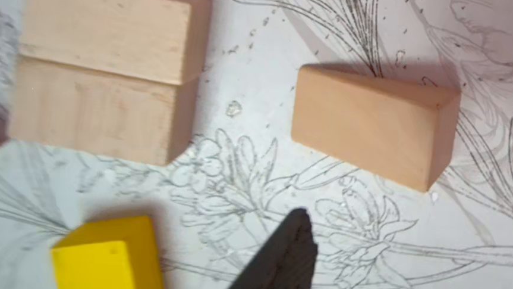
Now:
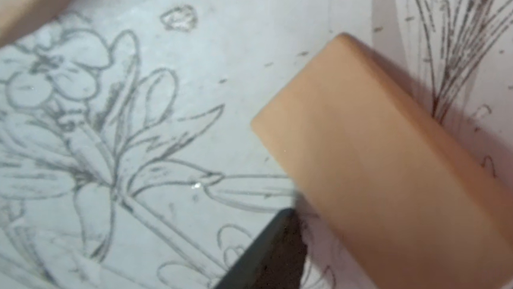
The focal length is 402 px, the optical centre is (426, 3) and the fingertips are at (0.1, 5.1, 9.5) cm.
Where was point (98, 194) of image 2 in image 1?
[252, 217]
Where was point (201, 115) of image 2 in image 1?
[269, 149]
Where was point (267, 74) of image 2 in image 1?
[283, 109]
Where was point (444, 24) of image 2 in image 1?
[345, 26]
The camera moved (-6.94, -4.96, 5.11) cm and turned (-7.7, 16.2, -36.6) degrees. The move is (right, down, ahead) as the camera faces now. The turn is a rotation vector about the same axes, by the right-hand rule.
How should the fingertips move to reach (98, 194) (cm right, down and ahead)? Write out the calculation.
Same point in image 1: (252, 217)
Lens distortion: small
With the camera's turn undone = (252, 217) rotated by (7.7, -16.2, 36.6) degrees = (10, -12)
Disparity in y = -12 - 194 = -206 px
Pixels from centre = -12 - 3 = -15 px
Depth = (focal length * move down - pixels from centre * move ahead) / disparity = (402 * (-4.96) - (-15) * 5.11) / (-206) = (-1993.92 - (-76.65)) / (-206) = -1917.27 / (-206) = 9.3 cm
Right of the camera: about -7.6 cm
Down from the camera: about 4.1 cm
From the fingertips = (right, down, depth) - fingertips = (-7.6, 4.1, 9.3) - (0.1, 5.1, 9.5) = (-7.7, -1.0, -0.2) cm
If I closed now, would that point be between the fingertips? no
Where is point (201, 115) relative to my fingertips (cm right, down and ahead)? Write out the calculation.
Same point in image 1: (269, 149)
Lens distortion: small
With the camera's turn undone = (269, 149) rotated by (7.7, -16.2, 36.6) degrees = (77, -65)
Disparity in y = -65 - 115 = -180 px
Pixels from centre = -65 - 3 = -68 px
Depth = (focal length * move down - pixels from centre * move ahead) / disparity = (402 * (-4.96) - (-68) * 5.11) / (-180) = (-1993.92 - (-347.48)) / (-180) = -1646.44 / (-180) = 9.1 cm
Right of the camera = (x - centre x) * depth / focal length = (201 - 426) * 9.1 / 402 = -5.1 cm
Down from the camera = (y - centre y) * depth / focal length = (115 - 3) * 9.1 / 402 = 2.5 cm
From the fingertips = (right, down, depth) - fingertips = (-5.1, 2.5, 9.1) - (0.1, 5.1, 9.5) = (-5.2, -2.6, -0.4) cm
If I closed now, would that point be between the fingertips? no
